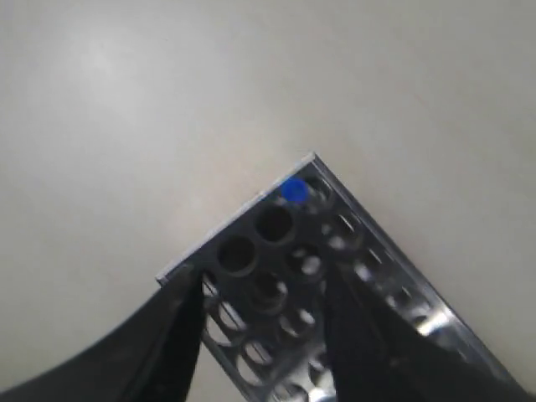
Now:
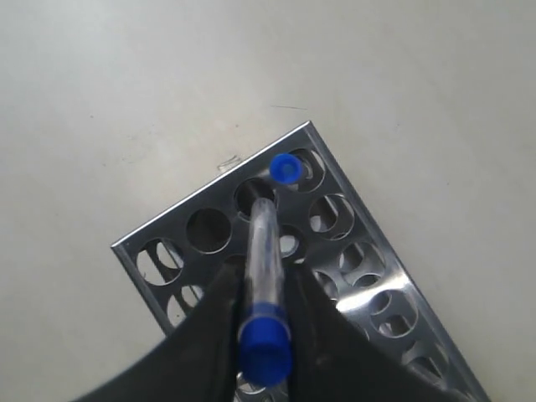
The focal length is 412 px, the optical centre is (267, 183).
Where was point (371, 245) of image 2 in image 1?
[388, 256]
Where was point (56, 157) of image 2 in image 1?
[102, 212]
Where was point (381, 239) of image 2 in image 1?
[397, 250]
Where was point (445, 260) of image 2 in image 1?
[472, 271]
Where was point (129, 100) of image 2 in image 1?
[161, 155]
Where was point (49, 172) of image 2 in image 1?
[97, 226]
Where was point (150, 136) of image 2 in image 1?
[181, 184]
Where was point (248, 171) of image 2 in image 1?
[267, 200]
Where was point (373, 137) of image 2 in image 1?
[384, 162]
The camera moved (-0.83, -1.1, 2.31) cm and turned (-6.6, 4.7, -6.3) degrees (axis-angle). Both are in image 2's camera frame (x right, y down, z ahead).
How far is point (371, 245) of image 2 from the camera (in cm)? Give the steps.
Same point in image 1: (388, 256)
Lens distortion: small
Corrected for the turn = (388, 256) rotated by (6.6, -4.7, 6.3) degrees = (345, 217)
Disparity in y = 217 - 245 = -28 px
Pixels from centre = 217 - 183 = 34 px
Depth = (focal length · move down - pixels from centre · move ahead) / disparity = (412 · (-1.1) - 34 · 2.31) / (-28) = (-453.2 - 78.54) / (-28) = -531.74 / (-28) = 19.0 cm
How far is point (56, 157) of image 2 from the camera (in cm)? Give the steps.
Same point in image 1: (102, 212)
Lens distortion: small
Corrected for the turn = (102, 212) rotated by (6.6, -4.7, 6.3) degrees = (62, 144)
Disparity in y = 144 - 157 = -13 px
Pixels from centre = 144 - 183 = -39 px
Depth = (focal length · move down - pixels from centre · move ahead) / disparity = (412 · (-1.1) - (-39) · 2.31) / (-13) = (-453.2 - (-90.09)) / (-13) = -363.11 / (-13) = 27.9 cm
